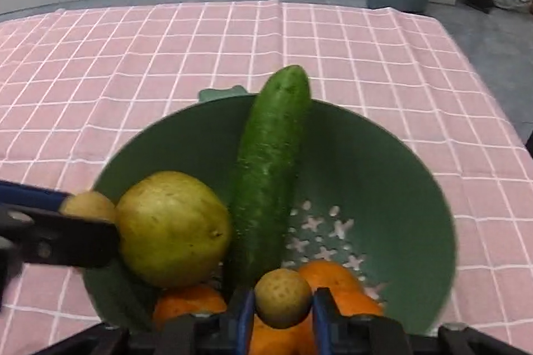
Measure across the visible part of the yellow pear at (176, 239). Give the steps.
Physical size ≈ 6.2 cm
Edge pixels: (166, 171), (183, 287)
Size in pixels = √((183 − 166)² + (287 − 171)²) = 117 px
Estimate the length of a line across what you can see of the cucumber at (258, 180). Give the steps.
Physical size ≈ 3.7 cm
Edge pixels: (233, 176), (296, 188)
Size in pixels = √((296 − 233)² + (188 − 176)²) = 64 px
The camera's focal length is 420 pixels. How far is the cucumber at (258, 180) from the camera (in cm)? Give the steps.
Distance = focal length × physical size ÷ size in pixels = 420 × 3.7 ÷ 64 = 24.3 cm
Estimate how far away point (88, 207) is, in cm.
15.2
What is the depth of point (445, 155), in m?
0.364
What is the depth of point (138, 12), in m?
0.535
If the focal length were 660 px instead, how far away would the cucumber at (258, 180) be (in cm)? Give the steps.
Distance = focal length × physical size ÷ size in pixels = 660 × 3.7 ÷ 64 = 38.2 cm
